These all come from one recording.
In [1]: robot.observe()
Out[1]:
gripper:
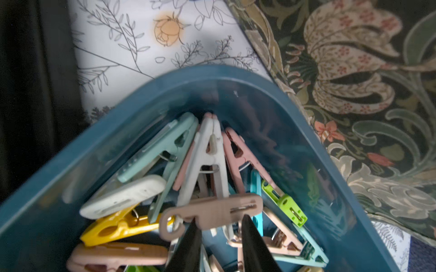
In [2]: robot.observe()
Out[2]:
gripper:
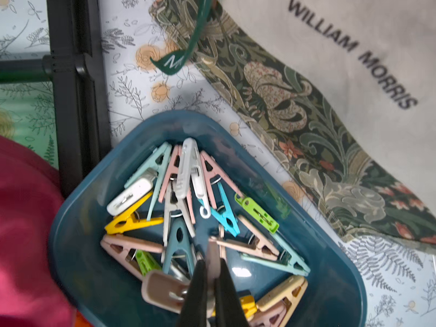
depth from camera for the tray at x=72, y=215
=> 13.1 cm
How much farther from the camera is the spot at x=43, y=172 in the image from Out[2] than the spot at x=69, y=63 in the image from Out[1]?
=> 5.1 cm
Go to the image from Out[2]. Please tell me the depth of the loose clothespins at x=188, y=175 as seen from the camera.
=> 17.5 cm
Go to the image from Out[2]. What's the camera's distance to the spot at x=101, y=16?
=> 19.8 cm
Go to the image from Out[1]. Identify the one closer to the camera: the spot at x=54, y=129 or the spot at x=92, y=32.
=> the spot at x=54, y=129
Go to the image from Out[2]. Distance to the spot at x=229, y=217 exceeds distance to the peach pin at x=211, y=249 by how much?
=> 9.5 cm
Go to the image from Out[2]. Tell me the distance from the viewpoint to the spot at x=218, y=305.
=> 6.5 cm
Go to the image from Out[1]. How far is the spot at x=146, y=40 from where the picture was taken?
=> 10.8 cm
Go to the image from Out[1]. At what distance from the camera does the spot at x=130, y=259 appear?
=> 10.3 cm
